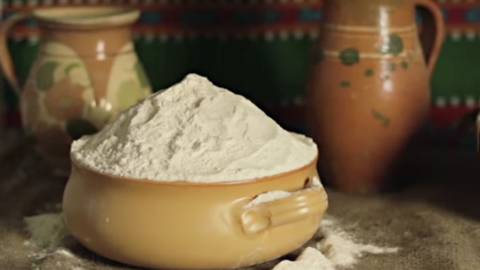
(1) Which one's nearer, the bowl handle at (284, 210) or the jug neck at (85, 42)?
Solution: bowl handle
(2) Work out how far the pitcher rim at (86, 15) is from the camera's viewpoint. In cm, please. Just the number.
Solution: 114.0
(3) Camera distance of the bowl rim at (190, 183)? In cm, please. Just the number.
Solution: 88.4
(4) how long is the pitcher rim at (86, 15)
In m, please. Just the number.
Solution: 0.095
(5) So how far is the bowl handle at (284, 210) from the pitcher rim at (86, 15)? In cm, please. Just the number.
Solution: 34.2
